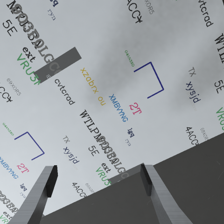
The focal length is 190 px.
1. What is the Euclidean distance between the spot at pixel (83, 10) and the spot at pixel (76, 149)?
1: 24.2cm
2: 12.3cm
2
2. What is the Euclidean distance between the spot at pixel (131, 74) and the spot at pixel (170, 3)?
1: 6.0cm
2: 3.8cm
1
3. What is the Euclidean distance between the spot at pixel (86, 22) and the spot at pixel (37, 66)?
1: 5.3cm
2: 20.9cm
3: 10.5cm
1
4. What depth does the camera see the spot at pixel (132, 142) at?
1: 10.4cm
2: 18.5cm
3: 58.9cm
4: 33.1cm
2
